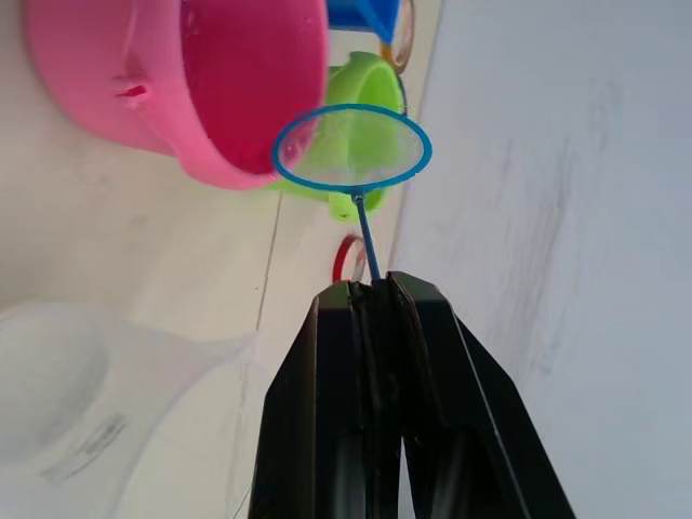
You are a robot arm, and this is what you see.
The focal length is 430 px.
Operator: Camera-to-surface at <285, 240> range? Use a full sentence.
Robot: The camera is separated from the surface at <285, 240> by 42.0cm.
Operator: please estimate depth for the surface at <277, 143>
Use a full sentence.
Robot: The distance from the camera to the surface at <277, 143> comes out to 18.7cm.
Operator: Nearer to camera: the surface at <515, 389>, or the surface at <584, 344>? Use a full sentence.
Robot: Between the surface at <515, 389> and the surface at <584, 344>, the one that comes first in depth is the surface at <515, 389>.
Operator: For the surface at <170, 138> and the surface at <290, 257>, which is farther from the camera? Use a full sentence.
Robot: For the surface at <170, 138> versus the surface at <290, 257>, the deeper object is the surface at <290, 257>.
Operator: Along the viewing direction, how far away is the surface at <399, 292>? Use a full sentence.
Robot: The distance from the camera to the surface at <399, 292> comes out to 7.8cm.
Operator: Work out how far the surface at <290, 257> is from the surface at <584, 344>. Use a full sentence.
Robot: A string stretched from the surface at <290, 257> to the surface at <584, 344> would measure 53.2cm.
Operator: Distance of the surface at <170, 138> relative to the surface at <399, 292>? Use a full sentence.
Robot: The vector from the surface at <399, 292> to the surface at <170, 138> has a length of 12.5cm.
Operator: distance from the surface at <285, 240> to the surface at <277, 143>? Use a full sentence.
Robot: The surface at <277, 143> lies at a distance from the surface at <285, 240> of about 23.7cm.
